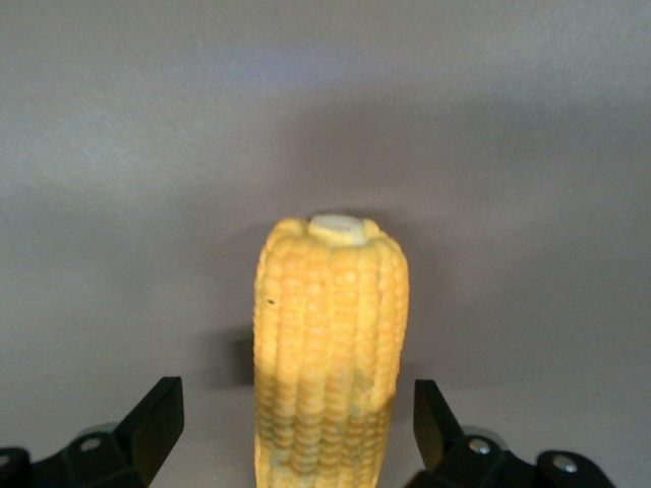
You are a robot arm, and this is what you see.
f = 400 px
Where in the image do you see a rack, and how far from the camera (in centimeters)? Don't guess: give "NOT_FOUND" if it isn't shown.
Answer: NOT_FOUND
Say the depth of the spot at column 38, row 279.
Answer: about 16 cm
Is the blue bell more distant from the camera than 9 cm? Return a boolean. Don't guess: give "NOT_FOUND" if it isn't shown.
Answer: NOT_FOUND
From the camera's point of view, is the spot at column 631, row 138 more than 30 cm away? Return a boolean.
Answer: false
